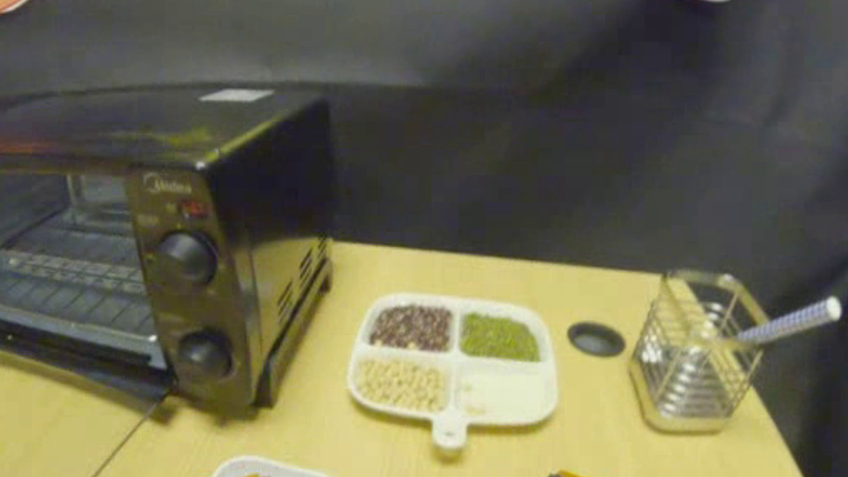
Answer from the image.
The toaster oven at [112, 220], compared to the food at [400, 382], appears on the left side in the image.
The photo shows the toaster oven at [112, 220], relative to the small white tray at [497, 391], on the left.
